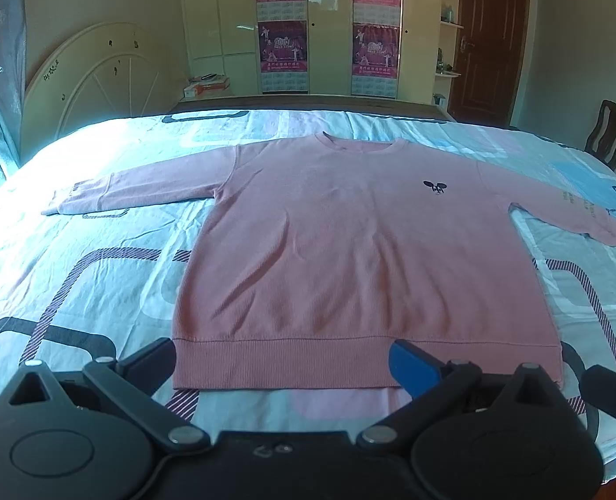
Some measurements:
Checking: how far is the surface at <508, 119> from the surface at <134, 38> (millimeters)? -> They're about 3736 mm apart.
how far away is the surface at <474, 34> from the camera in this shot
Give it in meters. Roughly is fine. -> About 2.50 m.
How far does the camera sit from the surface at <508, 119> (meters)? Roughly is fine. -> 3.09 m, roughly.
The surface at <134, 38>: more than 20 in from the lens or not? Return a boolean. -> true
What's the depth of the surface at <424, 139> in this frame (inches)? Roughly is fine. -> 29 in.
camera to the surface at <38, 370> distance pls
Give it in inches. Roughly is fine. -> Roughly 3 in from the viewpoint.
